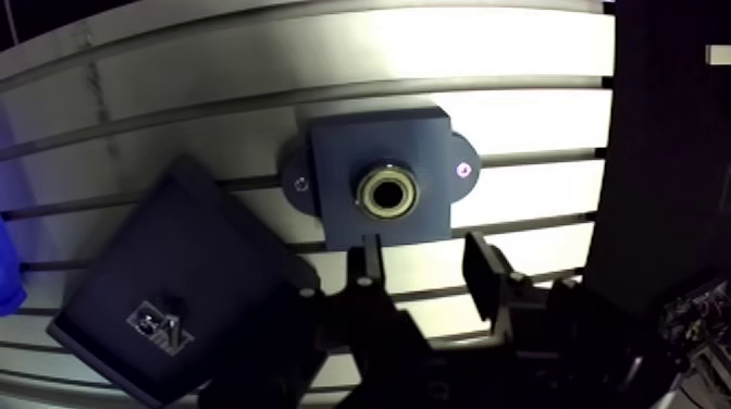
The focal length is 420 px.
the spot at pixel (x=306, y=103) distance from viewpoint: 0.232m
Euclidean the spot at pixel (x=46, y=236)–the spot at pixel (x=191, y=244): 0.134m
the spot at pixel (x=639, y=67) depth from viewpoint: 1.106m
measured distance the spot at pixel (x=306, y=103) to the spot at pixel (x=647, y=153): 1.526m
